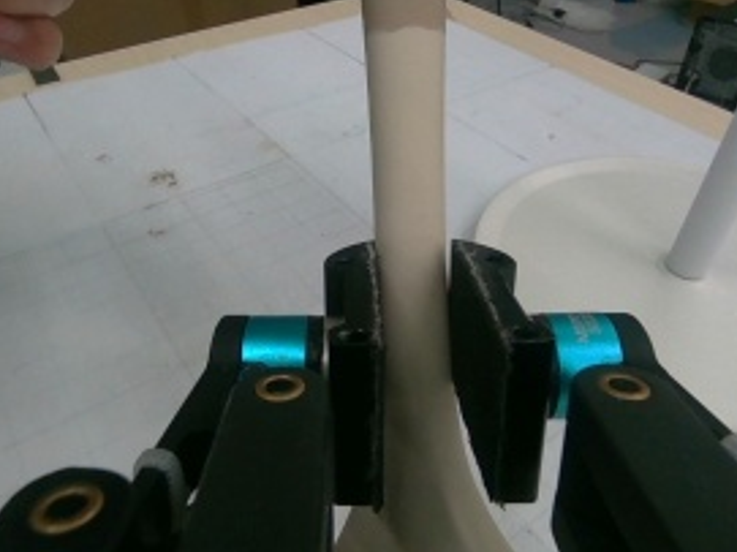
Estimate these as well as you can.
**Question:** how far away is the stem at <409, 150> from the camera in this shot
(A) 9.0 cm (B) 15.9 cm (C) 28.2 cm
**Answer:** A

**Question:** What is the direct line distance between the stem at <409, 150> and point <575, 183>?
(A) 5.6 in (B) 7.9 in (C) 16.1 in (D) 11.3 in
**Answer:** D

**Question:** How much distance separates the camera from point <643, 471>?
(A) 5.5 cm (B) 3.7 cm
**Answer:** A

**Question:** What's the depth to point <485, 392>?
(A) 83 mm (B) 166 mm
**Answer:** A

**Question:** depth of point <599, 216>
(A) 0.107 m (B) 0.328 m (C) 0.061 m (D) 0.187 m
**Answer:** B

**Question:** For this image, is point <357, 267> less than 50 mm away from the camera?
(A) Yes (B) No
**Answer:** B

